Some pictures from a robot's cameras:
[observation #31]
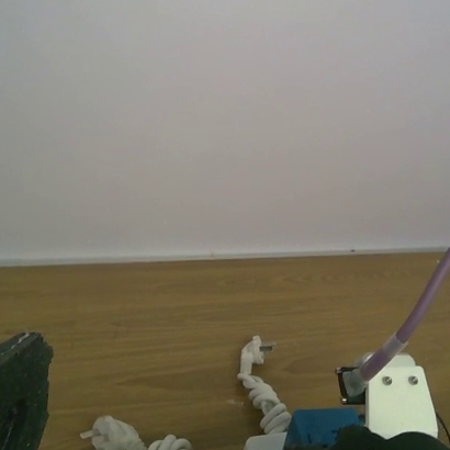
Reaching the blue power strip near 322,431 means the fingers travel 5.9 cm right, 24.5 cm down and 16.2 cm forward.
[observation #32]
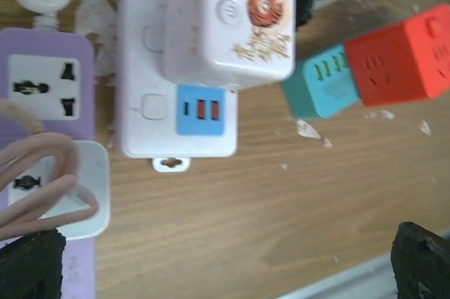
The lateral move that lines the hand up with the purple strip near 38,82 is 9.8 cm left.
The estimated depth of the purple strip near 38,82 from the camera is 18.3 cm.
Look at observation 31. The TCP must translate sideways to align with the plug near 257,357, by 0.9 cm right.
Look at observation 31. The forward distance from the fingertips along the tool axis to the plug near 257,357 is 30.6 cm.
